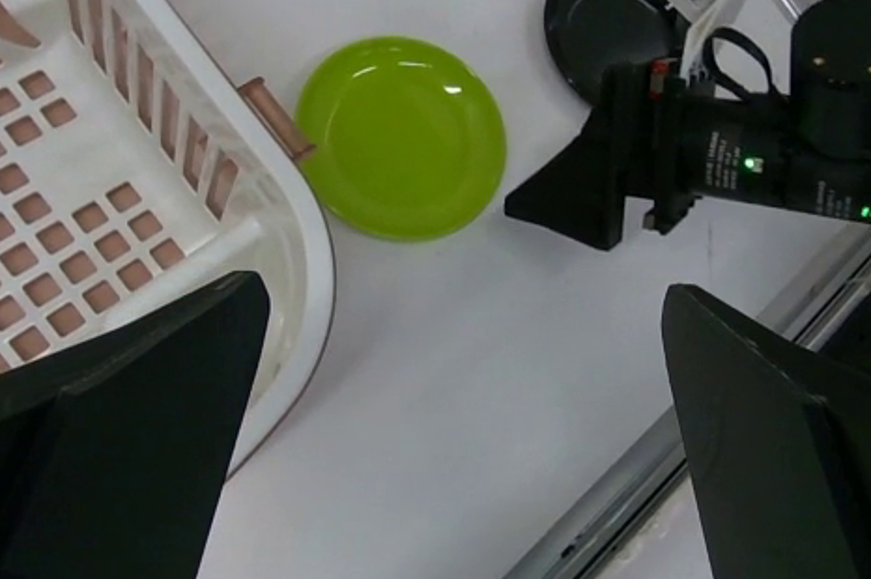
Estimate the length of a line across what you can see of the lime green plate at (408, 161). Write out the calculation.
Physical size ≈ 14.8 cm
Edges: (387, 38), (416, 237)
Apparent size = sqrt((416 - 387)^2 + (237 - 38)^2) = 201 px
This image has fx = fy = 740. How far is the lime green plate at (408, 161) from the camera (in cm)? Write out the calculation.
Depth = focal length * physical size / apparent size = 740 * 14.8 / 201 = 54.5 cm
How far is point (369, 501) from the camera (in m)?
0.46
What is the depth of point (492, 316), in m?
0.52
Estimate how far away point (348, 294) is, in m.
0.49
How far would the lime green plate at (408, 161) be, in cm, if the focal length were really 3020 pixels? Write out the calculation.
Depth = focal length * physical size / apparent size = 3020 * 14.8 / 201 = 222.4 cm
